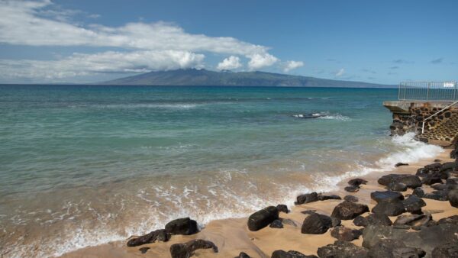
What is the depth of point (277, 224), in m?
8.531
